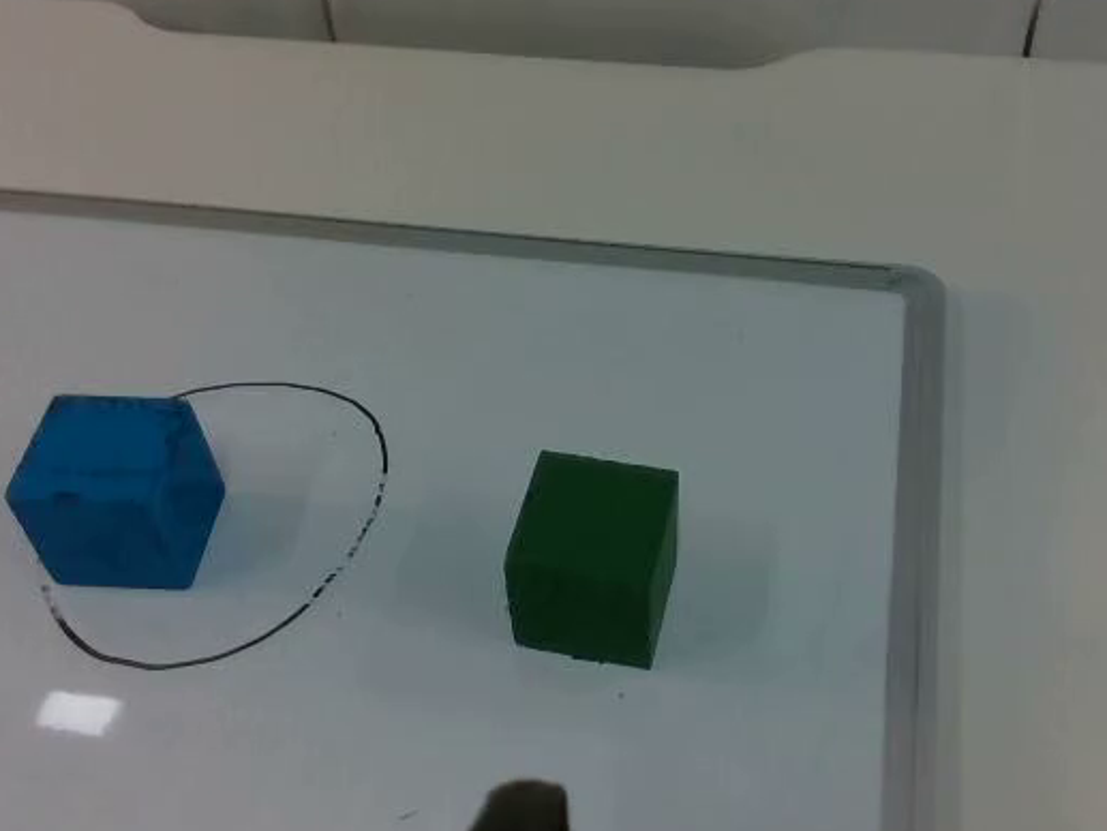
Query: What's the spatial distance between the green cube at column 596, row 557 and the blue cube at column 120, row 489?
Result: around 0.159 meters
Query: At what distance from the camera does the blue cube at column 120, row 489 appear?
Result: around 0.430 meters
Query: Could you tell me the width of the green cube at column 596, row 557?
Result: around 0.056 meters
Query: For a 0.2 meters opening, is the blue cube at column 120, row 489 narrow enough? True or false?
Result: true
